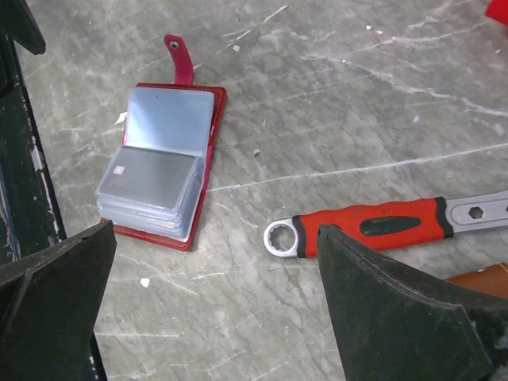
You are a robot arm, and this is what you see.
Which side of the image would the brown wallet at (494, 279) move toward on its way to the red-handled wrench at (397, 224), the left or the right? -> Left
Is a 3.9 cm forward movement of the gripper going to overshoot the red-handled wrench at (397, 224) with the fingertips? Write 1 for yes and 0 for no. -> 0
